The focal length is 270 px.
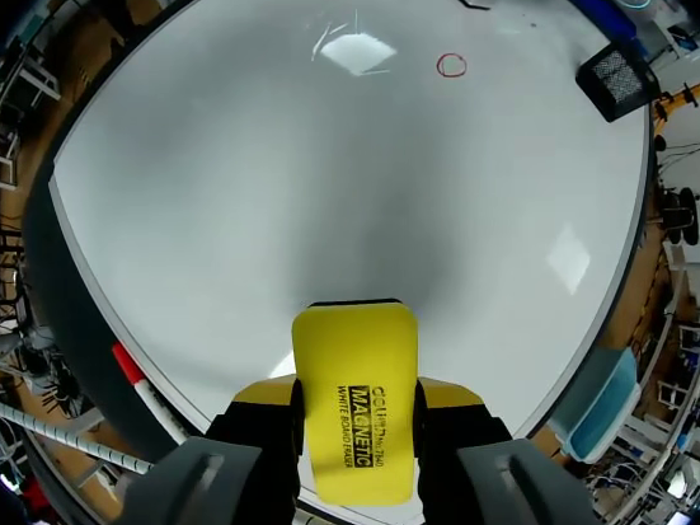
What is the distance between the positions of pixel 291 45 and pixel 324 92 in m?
0.07

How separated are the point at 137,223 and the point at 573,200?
365 millimetres

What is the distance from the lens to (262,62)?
0.545 ft

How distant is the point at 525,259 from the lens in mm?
168

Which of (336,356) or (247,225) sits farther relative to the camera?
(247,225)

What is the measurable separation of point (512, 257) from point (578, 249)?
0.08m

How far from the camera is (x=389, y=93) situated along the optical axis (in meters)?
0.17

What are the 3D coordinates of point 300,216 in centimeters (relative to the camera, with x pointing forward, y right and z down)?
(16.4, -3.1, -2.9)

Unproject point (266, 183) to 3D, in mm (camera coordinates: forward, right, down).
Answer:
(164, -55, -51)

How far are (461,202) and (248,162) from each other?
14.7cm

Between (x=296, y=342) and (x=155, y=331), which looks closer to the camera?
(x=296, y=342)

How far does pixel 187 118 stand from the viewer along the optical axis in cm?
16.4

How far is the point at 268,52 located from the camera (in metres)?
0.17

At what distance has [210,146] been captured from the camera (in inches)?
6.45

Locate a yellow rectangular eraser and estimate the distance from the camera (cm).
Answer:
[355,398], 8.9 cm

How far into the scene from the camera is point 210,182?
0.16 m

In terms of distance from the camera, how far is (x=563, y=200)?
17.0cm
